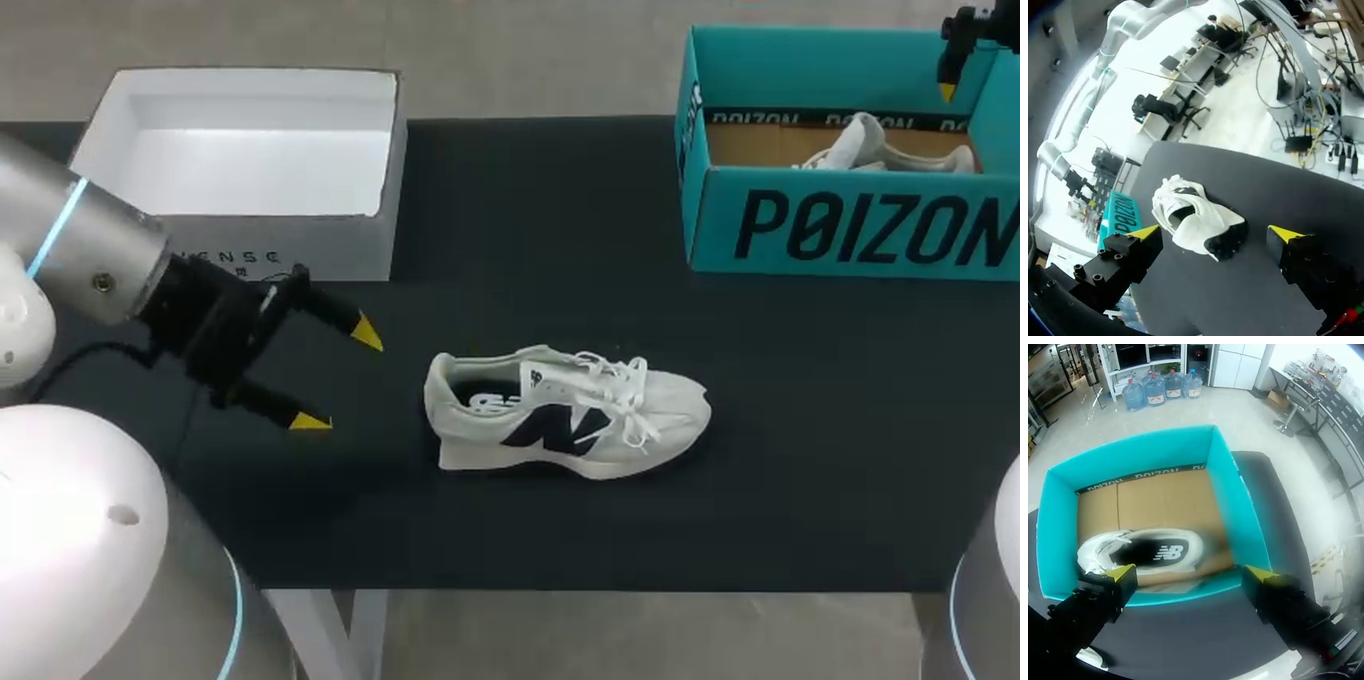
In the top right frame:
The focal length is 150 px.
**What distance separates the point at (1100,171) from the camera in metres? Leave out the unit.**
2.5

**Depth of the point at (1229,49) minus depth of the sneaker near (1197,220) in metres? Leave out the unit.**
2.3

**From this vantage point, how far off is the point at (1217,57) in metres? Leave out the unit.**
3.4

